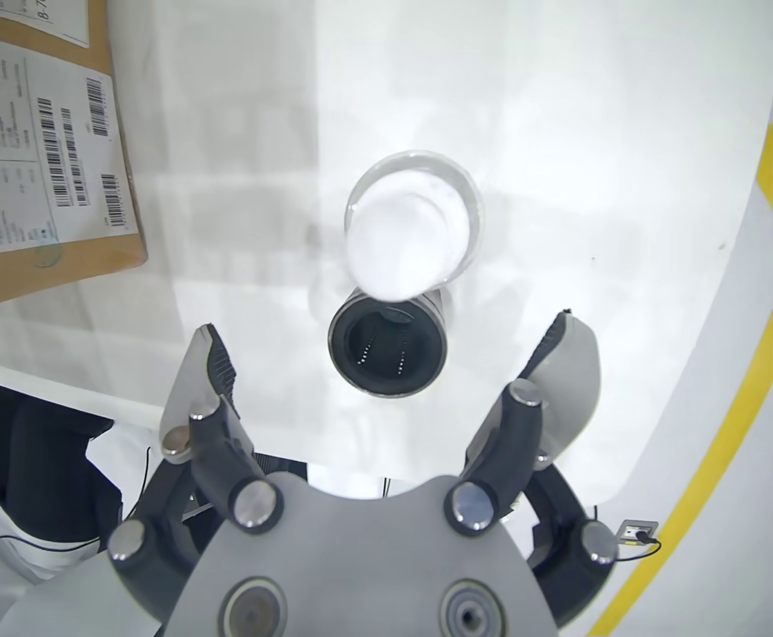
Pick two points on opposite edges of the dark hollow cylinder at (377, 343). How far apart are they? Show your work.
Physical span ~ 5.1 cm
Edges: (328, 343), (446, 345)
Apparent span = sqrt((446 - 328)**2 + (345 - 343)**2) = 118 px
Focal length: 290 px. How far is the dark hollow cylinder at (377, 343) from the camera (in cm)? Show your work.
Distance from the camera = focal length * physical span / apparent span = 290 * 5.1 / 118 = 12.5 cm
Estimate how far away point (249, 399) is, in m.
0.240
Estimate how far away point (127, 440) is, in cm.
118.6
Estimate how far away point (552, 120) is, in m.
0.138
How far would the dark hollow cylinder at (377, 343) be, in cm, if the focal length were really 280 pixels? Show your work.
Distance from the camera = focal length * physical span / apparent span = 280 * 5.1 / 118 = 12.1 cm
